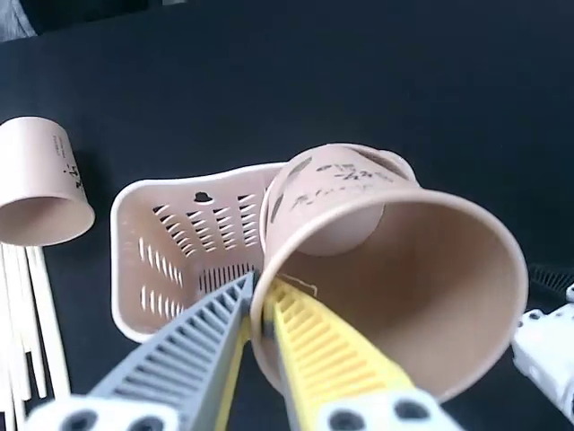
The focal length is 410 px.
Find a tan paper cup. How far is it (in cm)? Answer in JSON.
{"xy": [47, 210], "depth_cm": 35.9}
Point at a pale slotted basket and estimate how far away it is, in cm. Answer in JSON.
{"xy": [186, 233], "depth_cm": 26.8}
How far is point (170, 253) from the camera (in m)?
0.272
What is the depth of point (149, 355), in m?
0.090
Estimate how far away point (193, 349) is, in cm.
9.3
